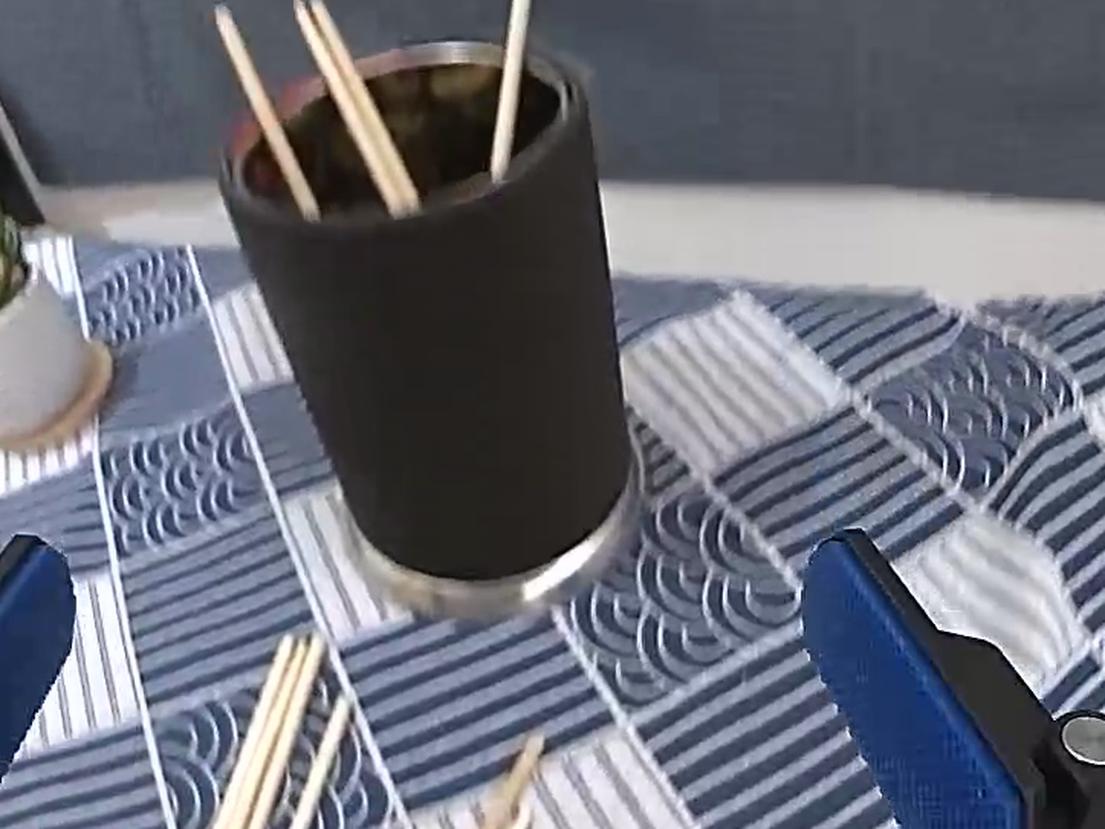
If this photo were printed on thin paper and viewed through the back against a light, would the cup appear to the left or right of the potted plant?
left
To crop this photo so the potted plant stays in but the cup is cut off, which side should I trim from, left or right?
right
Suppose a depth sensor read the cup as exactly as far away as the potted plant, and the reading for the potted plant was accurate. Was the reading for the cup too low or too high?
too high
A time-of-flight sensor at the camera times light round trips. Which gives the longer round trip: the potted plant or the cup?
the potted plant
